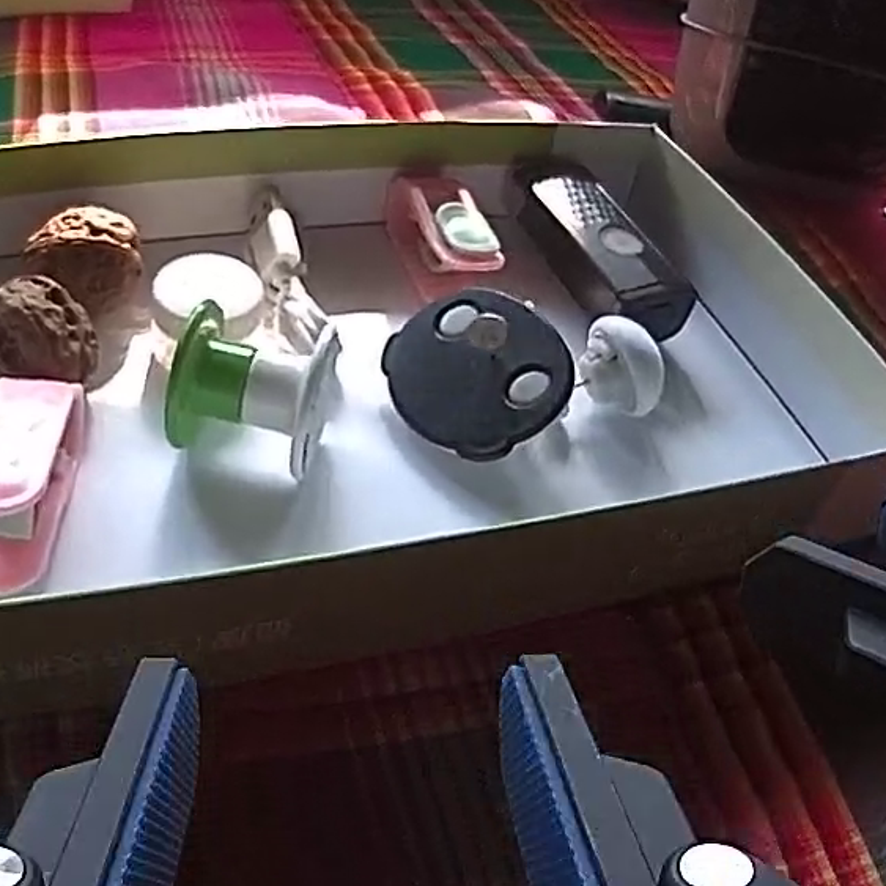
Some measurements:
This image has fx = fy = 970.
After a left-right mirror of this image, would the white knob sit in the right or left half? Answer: Left
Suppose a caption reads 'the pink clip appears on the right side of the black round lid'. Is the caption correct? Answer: No
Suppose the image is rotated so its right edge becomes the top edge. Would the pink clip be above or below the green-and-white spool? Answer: Below
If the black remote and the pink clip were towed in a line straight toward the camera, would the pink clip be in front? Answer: Yes
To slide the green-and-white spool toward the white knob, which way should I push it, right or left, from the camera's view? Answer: Right
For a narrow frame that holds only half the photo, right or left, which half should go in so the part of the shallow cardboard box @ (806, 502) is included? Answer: Right
